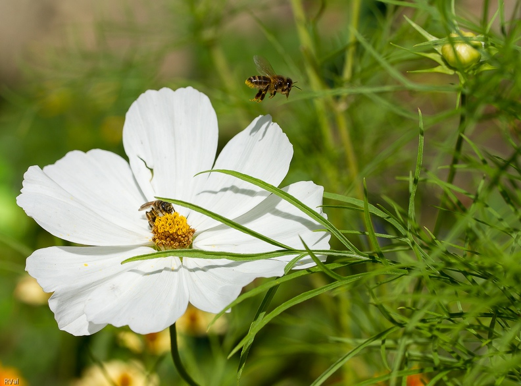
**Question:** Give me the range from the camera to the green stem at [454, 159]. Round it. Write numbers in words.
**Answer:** Twenty-one centimetres.

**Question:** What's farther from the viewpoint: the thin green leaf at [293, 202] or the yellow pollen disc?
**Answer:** The yellow pollen disc.

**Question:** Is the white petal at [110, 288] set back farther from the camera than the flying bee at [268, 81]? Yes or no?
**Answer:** No.

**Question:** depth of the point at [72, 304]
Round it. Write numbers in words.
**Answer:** Nineteen centimetres.

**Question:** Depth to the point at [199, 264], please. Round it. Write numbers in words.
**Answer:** Twenty centimetres.

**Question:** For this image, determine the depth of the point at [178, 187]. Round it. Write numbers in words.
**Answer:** Twenty-three centimetres.

